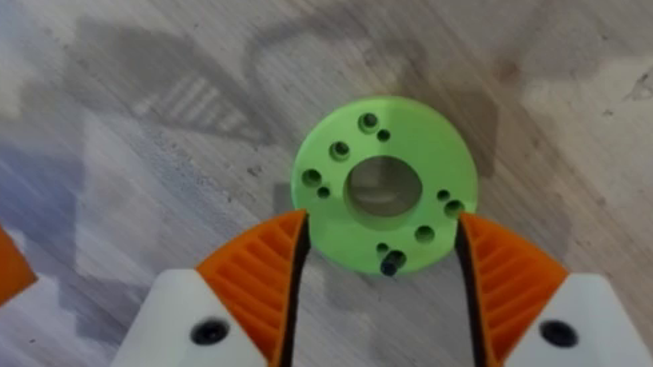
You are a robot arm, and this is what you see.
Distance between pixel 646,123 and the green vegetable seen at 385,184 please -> 12.9cm.
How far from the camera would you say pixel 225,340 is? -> 11.5cm.
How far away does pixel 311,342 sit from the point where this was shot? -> 28.6cm.
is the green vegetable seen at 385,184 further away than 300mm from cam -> No.
